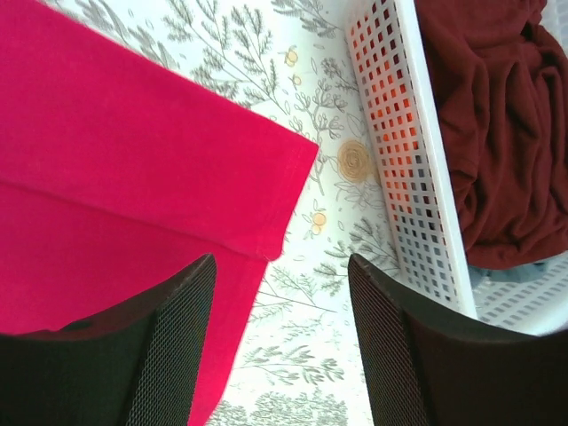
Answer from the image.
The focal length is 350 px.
Input: I want to know how far the basket at (414, 164) is from the camera.
Output: 264 mm
Input: How far is the spot at pixel (20, 51) from me, looking through this camera?
Output: 209 mm
Input: Using depth, how far is the basket at (414, 164) from the spot at pixel (174, 356)?
Output: 226 mm
Input: Please compare the spot at pixel (492, 51) and the spot at pixel (174, 356) and say which is nearer to the camera.
Output: the spot at pixel (174, 356)
